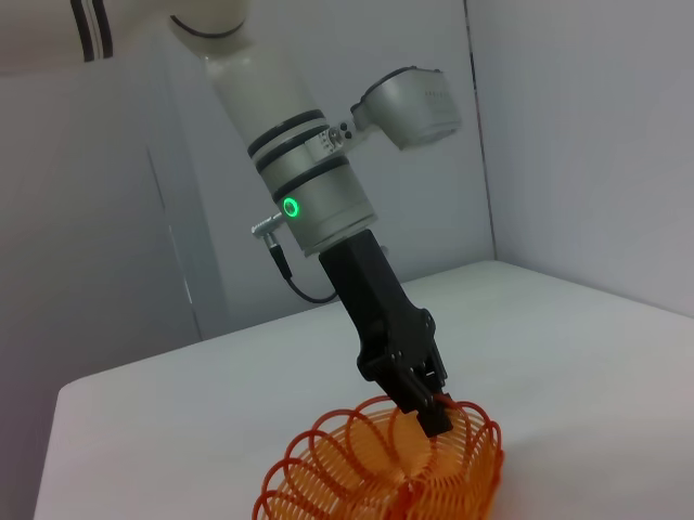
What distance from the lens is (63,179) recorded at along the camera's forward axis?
0.98m

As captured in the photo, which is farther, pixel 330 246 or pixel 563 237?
pixel 563 237

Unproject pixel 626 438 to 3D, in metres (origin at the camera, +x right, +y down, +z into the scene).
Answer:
(0.184, 0.120, 0.450)

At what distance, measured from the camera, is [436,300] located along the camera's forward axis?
0.81m

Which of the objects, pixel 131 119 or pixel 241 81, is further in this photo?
pixel 131 119

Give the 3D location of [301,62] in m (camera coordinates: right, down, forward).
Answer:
(-0.066, -0.252, 0.831)

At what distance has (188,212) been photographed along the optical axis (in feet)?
2.90

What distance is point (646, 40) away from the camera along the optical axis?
23.01 inches

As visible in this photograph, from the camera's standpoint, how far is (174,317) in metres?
1.06

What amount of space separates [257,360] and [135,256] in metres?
0.40

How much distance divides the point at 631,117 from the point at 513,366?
0.863 feet

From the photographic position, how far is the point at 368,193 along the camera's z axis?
35.11 inches

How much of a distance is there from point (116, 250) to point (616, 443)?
0.81m

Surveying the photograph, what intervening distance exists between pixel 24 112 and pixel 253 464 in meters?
0.70

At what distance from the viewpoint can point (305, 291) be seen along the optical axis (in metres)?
0.90

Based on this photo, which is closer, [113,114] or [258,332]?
[258,332]

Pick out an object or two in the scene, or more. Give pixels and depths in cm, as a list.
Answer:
- basket (380, 477): 44.2 cm

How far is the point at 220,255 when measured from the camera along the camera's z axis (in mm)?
861
